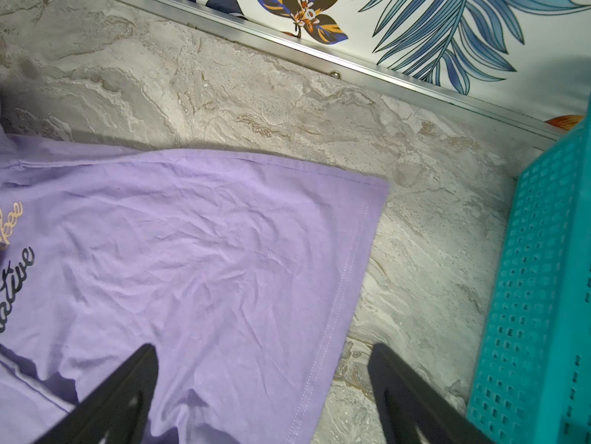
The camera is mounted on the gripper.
**Question:** How much space is there between your fingertips and the lavender fabric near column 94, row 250? Use cm. Round it. Answer in a sentence.
**Answer:** Measured from the fingertips, the lavender fabric is 29 cm away.

**Question:** How much do I need to move up or down, in my own frame, to center the gripper on the teal plastic basket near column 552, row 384? Use cm. Round it. Answer in a sentence.
**Answer:** In the end effector frame, the vertical misalignment between the approach axis and the teal plastic basket is 7 cm down.

**Question:** From the jaws, how far left or right is the teal plastic basket? Use cm. Round it. Answer in a sentence.
**Answer:** To be in line with the teal plastic basket, the fingertips should slide 18 cm right.

